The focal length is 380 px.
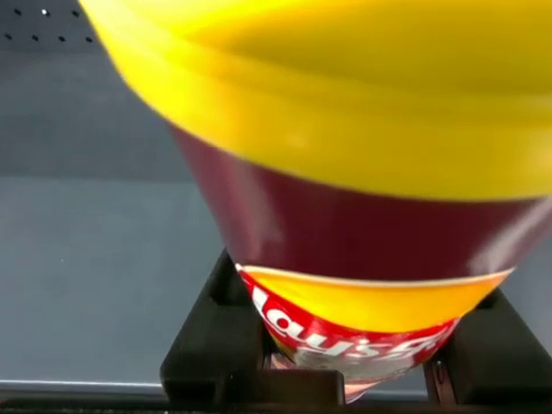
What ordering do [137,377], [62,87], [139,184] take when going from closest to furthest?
[137,377], [139,184], [62,87]

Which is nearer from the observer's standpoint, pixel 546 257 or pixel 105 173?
pixel 546 257

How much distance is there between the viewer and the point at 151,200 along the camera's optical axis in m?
0.266

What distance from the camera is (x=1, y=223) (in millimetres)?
259

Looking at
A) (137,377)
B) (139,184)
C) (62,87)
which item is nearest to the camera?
(137,377)

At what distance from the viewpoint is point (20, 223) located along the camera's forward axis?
258mm

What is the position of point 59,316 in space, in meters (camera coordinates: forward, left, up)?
(0.220, 0.119, -0.061)

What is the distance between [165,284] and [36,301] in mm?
71

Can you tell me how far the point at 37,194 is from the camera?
272mm

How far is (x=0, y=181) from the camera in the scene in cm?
28.0

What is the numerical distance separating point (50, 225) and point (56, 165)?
54mm

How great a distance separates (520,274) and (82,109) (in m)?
0.347

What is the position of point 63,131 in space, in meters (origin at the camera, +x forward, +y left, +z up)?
(0.308, 0.163, 0.058)

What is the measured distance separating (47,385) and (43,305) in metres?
0.046

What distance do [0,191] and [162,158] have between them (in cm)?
10.8

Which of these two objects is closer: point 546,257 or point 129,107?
point 546,257

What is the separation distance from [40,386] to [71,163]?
15.4 centimetres

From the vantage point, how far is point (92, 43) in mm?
361

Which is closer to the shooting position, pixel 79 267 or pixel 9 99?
pixel 79 267

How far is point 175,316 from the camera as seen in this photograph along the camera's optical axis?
0.217 metres

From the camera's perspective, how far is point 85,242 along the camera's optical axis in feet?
0.815

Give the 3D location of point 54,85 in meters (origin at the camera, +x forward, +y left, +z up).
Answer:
(0.342, 0.189, 0.104)

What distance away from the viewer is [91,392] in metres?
0.198
